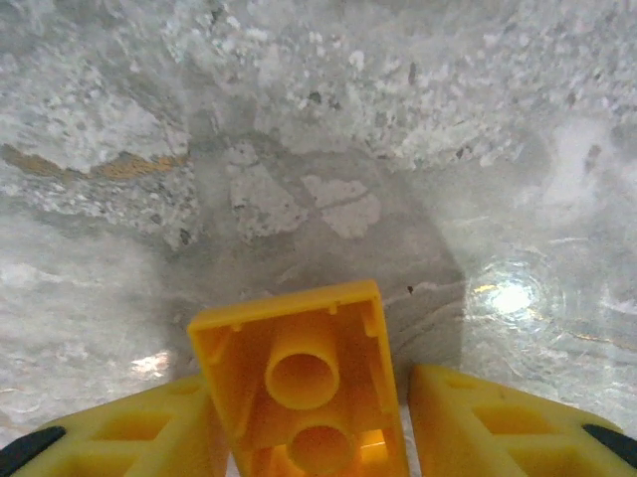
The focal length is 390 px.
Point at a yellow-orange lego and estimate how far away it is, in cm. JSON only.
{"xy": [297, 365], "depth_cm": 7.4}
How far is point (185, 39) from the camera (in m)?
0.070
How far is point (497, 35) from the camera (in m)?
0.070
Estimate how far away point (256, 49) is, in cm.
7.1
